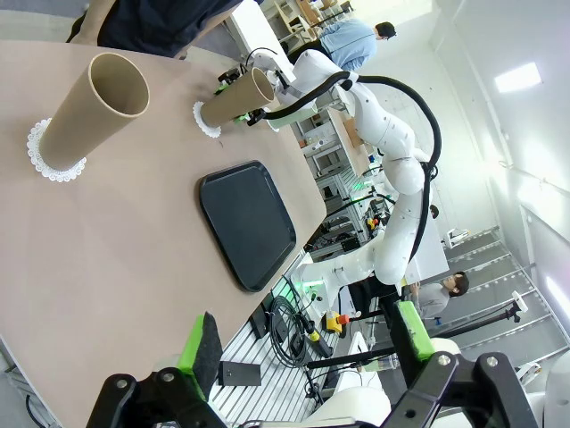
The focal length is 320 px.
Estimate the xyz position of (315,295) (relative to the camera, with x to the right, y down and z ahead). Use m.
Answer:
(0.112, 0.299, 1.164)

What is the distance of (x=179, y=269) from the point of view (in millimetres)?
506

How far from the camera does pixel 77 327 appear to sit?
31.4 cm

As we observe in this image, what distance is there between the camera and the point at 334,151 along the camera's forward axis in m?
2.746

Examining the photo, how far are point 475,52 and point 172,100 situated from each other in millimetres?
4228

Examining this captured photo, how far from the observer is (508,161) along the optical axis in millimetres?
3588

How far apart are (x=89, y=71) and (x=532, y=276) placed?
494.3cm

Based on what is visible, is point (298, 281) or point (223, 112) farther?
point (298, 281)

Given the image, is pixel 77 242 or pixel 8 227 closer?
pixel 8 227

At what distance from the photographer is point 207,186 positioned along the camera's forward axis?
648 millimetres

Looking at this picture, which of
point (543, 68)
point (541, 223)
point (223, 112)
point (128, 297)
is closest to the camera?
point (128, 297)

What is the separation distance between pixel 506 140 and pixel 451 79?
1.464 meters

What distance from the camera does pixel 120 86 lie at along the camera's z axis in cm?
33.8

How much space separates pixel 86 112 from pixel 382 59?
4982mm

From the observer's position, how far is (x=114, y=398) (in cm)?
8.0

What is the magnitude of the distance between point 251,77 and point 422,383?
660 millimetres

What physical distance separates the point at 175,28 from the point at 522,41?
10.821 ft

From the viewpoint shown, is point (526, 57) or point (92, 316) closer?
point (92, 316)

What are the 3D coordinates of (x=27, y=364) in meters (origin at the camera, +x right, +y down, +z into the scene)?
(-0.275, 0.159, 0.237)

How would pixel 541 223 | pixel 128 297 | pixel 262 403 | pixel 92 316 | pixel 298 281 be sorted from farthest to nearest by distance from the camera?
pixel 541 223 > pixel 298 281 > pixel 262 403 > pixel 128 297 > pixel 92 316

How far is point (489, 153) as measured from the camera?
13.442 feet

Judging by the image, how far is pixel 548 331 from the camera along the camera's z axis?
256.1 centimetres

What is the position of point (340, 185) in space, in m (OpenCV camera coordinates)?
(0.456, -0.236, 2.631)
